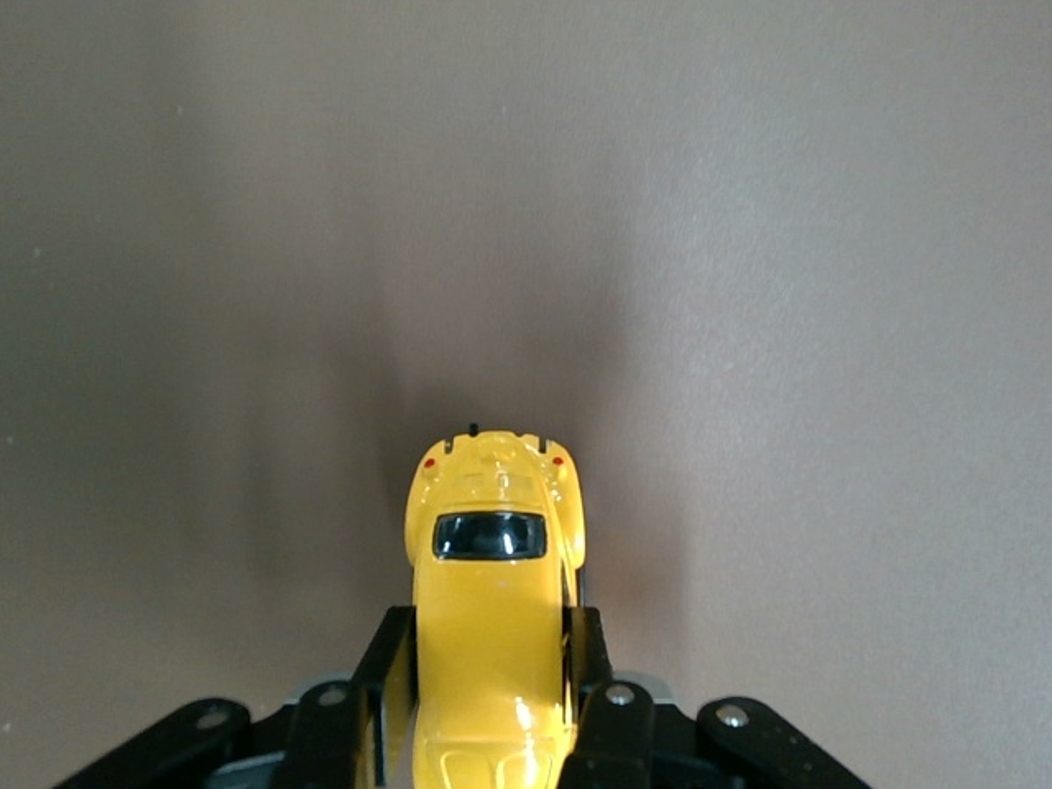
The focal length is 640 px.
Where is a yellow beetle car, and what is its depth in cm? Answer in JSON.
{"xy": [495, 513], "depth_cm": 13.7}
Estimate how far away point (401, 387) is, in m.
0.164
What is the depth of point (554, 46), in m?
0.148
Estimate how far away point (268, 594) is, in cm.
17.8
